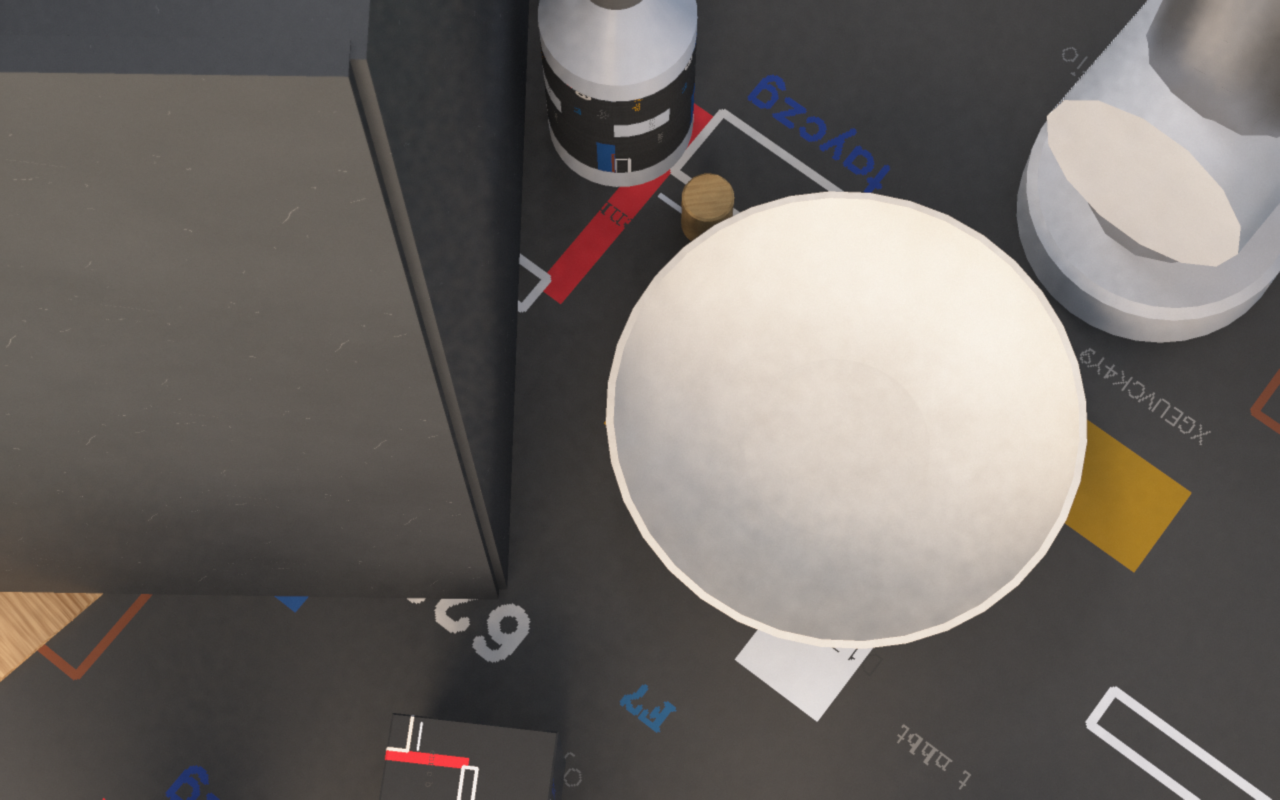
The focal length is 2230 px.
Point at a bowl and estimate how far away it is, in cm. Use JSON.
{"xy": [846, 420], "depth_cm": 94.5}
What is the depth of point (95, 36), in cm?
47.2
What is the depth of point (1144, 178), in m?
0.85
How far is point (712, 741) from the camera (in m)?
0.91
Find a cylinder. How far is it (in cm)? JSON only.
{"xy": [705, 204], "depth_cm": 95.0}
